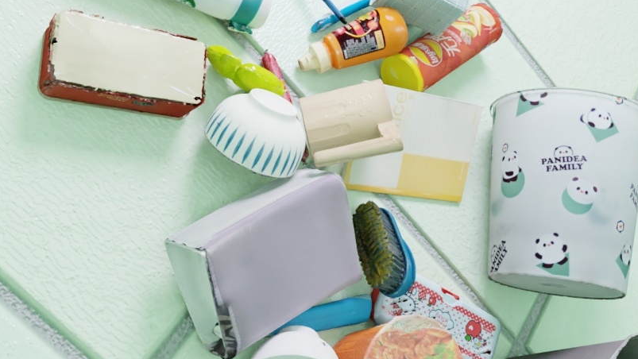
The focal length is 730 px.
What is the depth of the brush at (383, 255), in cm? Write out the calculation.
Edges: (362, 203), (400, 295)
Real span across the view ~ 12.3 cm
Span in pixels = sqrt((400 - 362)**2 + (295 - 203)**2) = 100 px
Depth = focal length * real span / span in pixels = 730 * 12.3 / 100 = 89.8 cm
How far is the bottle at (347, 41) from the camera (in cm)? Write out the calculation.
Edges: (298, 63), (406, 23)
Real span across the view ~ 15.2 cm
Span in pixels = sqrt((406 - 298)**2 + (63 - 23)**2) = 115 px
Depth = focal length * real span / span in pixels = 730 * 15.2 / 115 = 96.5 cm
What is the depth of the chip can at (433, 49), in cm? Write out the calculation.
Edges: (385, 84), (498, 15)
Real span across the view ~ 19.4 cm
Span in pixels = sqrt((498 - 385)**2 + (84 - 15)**2) = 132 px
Depth = focal length * real span / span in pixels = 730 * 19.4 / 132 = 107.3 cm
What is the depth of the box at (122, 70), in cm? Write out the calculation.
Edges: (41, 50), (206, 77)
Real span across the view ~ 18.0 cm
Span in pixels = sqrt((206 - 41)**2 + (77 - 50)**2) = 167 px
Depth = focal length * real span / span in pixels = 730 * 18.0 / 167 = 78.7 cm
